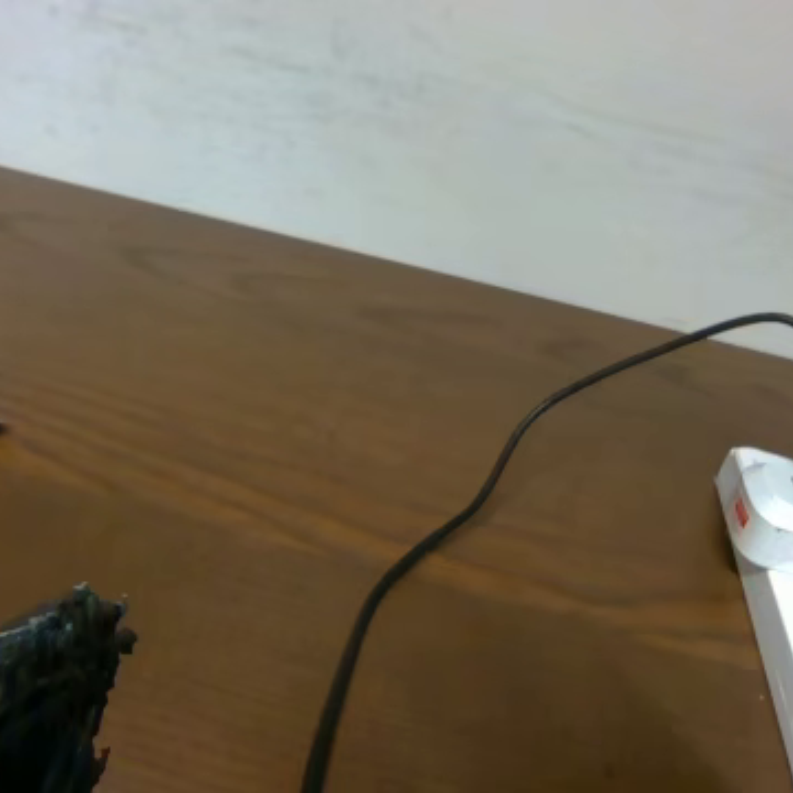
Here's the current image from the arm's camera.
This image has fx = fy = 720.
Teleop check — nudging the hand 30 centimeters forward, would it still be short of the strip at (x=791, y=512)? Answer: no
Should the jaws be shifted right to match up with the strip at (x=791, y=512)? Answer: yes
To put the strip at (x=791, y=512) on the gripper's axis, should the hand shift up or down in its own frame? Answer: down
